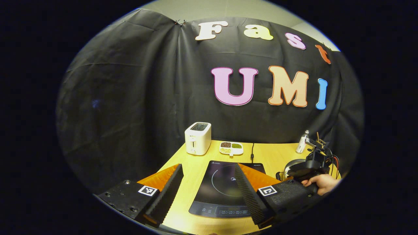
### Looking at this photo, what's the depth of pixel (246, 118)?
0.730 m

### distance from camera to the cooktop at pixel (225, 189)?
0.306 m

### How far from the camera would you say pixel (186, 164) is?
0.506 m

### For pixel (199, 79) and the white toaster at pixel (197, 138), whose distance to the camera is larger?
pixel (199, 79)

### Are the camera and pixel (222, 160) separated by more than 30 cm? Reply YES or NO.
YES

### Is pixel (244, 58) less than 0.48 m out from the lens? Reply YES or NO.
NO

